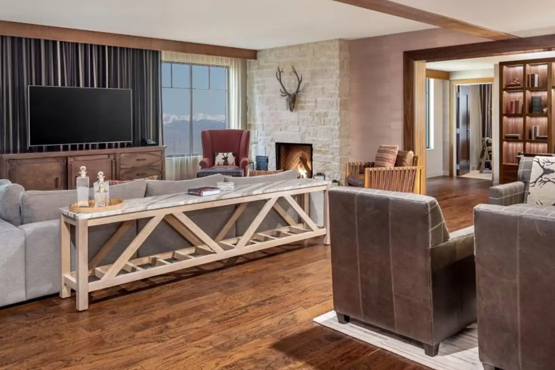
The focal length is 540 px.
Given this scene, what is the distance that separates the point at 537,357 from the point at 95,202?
9.08 ft

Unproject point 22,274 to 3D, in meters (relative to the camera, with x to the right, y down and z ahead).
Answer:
(-1.63, 0.57, 3.67)

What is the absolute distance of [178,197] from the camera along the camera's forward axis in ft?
13.3

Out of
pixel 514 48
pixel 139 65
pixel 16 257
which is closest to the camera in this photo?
pixel 16 257

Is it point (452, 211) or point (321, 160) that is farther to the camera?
point (321, 160)

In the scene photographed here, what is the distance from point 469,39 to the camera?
279 inches

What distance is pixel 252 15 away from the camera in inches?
249

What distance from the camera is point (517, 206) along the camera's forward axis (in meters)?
2.25

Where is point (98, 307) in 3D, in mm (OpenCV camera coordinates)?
(-1134, 778, 3610)

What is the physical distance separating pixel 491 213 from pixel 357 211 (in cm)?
80

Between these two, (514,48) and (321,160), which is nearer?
(514,48)

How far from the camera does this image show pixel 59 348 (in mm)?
3004

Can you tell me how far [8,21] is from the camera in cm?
681

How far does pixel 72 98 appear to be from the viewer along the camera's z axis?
757 centimetres

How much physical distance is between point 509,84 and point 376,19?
3771mm

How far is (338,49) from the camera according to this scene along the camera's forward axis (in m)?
8.11

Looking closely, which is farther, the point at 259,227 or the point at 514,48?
the point at 514,48

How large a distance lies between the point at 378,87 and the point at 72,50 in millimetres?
4420

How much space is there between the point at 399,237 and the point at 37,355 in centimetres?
195

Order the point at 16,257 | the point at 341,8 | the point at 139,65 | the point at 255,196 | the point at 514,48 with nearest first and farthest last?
the point at 16,257 → the point at 255,196 → the point at 341,8 → the point at 514,48 → the point at 139,65

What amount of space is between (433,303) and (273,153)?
22.5 ft

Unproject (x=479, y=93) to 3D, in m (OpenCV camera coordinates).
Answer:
(4.55, -2.07, 11.64)

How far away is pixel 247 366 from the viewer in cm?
271
